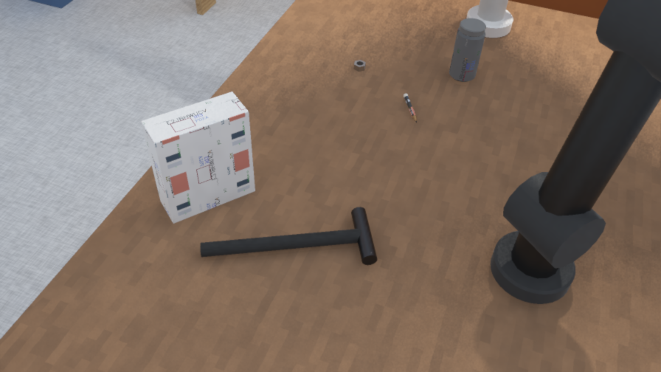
Can you tell if the hammer at (302,240) is more than 200 cm away from the camera?
A: Yes
B: No
B
How much more distant than the box at (201,155) is the jar at (467,49)?
A: 21.4 cm
B: 33.0 cm
C: 78.9 cm
D: 51.1 cm
B
How far away from the viewer does the spot at (179,190) sit?
A: 51.7 cm
B: 103.3 cm
B
